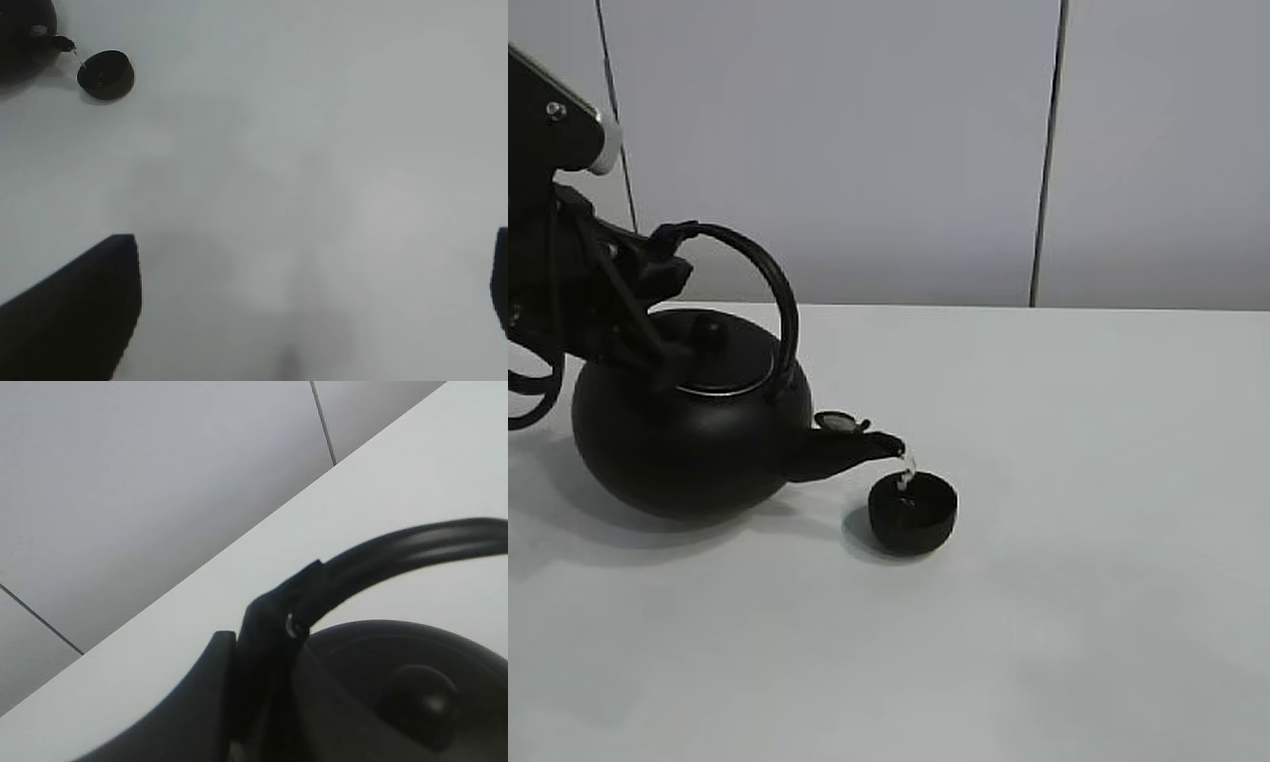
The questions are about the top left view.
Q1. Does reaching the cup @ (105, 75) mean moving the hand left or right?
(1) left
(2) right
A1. (1)

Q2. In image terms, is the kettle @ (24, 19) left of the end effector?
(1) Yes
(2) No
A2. (1)

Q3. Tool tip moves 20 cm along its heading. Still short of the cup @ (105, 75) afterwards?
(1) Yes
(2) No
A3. (1)

